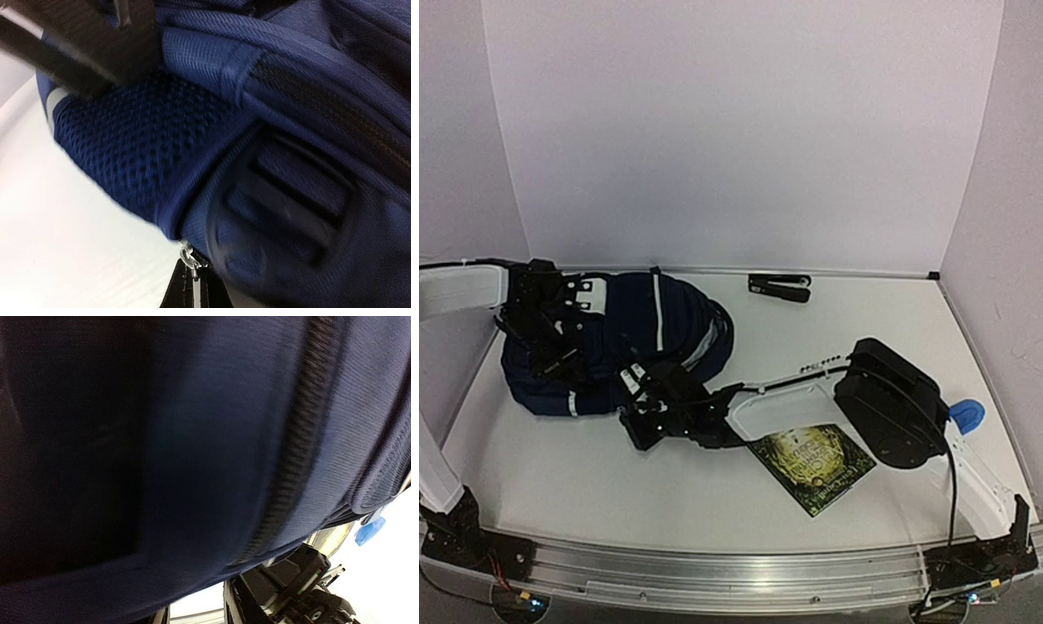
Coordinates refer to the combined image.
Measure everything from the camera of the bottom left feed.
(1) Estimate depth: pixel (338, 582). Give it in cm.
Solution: ~67.0 centimetres
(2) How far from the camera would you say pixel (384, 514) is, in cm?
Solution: ~58.0 centimetres
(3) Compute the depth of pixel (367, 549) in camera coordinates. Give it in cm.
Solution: ~61.2 centimetres
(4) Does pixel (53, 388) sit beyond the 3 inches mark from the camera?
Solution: no
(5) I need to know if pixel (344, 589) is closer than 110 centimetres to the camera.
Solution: yes
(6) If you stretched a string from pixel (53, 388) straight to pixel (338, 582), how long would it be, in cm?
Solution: ~99.1 centimetres
